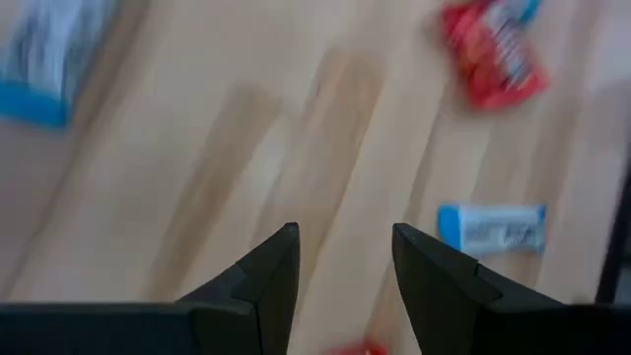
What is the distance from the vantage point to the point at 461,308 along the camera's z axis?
0.209 ft

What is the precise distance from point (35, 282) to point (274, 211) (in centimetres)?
11.9

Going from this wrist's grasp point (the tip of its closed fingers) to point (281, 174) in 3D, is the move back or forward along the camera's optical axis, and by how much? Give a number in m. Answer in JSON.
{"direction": "forward", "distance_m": 0.077}

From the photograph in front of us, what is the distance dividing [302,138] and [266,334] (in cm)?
13.8

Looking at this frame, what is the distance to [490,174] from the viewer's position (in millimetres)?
228

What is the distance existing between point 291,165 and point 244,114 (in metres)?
0.039

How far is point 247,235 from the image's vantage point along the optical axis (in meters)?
0.181

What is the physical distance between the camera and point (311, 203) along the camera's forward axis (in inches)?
7.52

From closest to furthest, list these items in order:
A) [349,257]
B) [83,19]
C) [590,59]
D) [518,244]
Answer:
[83,19] < [349,257] < [518,244] < [590,59]

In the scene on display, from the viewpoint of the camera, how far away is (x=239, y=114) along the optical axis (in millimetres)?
181

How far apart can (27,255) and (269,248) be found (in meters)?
0.144

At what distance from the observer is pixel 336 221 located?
0.641 ft

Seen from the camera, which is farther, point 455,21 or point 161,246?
point 455,21

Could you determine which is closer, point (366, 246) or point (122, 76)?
point (122, 76)

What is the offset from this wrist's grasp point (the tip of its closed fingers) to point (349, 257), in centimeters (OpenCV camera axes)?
(0.9, 2.9, 8.8)

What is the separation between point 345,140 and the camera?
0.198 m

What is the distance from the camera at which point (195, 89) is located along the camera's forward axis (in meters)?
0.175

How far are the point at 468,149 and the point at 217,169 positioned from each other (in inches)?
6.65

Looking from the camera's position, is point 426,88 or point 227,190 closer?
point 227,190

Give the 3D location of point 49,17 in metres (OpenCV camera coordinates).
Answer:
(-0.120, -0.073, 0.141)

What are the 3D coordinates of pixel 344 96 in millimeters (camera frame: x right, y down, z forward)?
(16, -52, 199)

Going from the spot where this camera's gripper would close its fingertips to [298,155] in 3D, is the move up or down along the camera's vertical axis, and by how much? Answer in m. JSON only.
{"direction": "up", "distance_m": 0.034}

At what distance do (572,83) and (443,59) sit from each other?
0.122 meters

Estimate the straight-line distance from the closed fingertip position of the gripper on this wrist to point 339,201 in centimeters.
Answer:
8.7

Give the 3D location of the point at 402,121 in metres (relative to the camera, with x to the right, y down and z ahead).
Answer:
(0.055, -0.039, 0.210)

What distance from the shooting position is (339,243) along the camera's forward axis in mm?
195

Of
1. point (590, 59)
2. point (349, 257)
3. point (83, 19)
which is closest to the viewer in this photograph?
point (83, 19)
